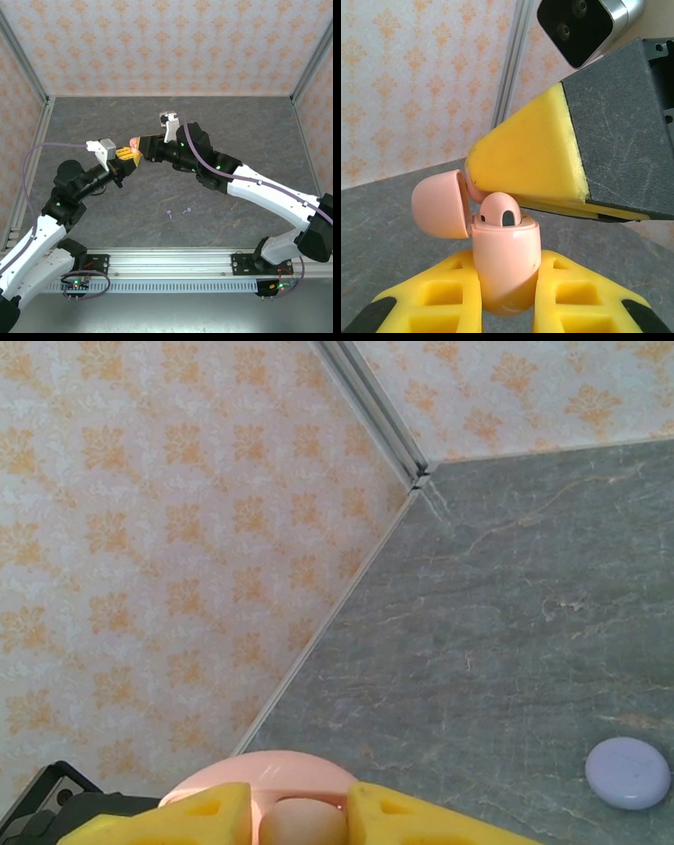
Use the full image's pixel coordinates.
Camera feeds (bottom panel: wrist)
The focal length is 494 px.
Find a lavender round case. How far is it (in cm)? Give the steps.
Pixel: (626, 771)
Opposite edges: (612, 805), (644, 740)
Size in the image = sqrt((644 - 612)^2 + (805 - 740)^2) = 72 px
Actual size: about 5.0 cm
Distance = focal length * actual size / size in the image = 494 * 5.0 / 72 = 34.3 cm
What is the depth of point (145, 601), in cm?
61.4
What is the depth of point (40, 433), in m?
0.521
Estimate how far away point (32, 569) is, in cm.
53.8
